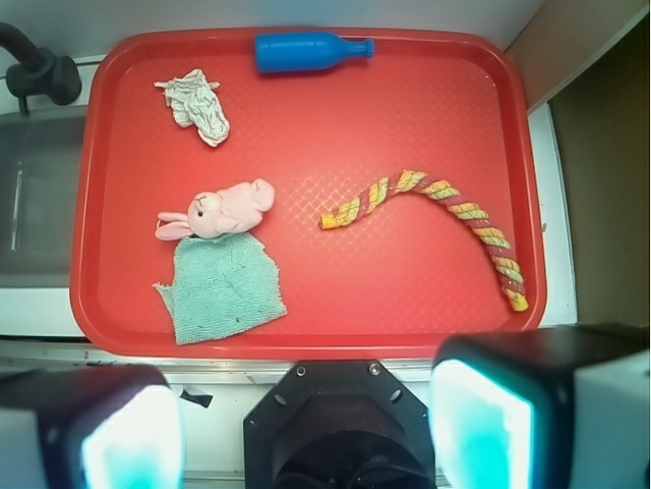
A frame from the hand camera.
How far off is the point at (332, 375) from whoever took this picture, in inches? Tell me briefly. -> Looking through the camera, the point at (332, 375) is about 10.5 in away.
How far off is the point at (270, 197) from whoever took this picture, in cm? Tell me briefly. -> Along the camera's viewing axis, the point at (270, 197) is 26.9 cm out.
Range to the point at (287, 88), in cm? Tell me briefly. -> The camera is separated from the point at (287, 88) by 31.2 cm.
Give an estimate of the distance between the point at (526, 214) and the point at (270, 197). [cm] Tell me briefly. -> Between the point at (526, 214) and the point at (270, 197), the distance is 23.0 cm.
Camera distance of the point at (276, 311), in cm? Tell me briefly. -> Relative to the camera, the point at (276, 311) sits at a depth of 28.2 cm.
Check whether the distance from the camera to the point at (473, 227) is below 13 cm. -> No.
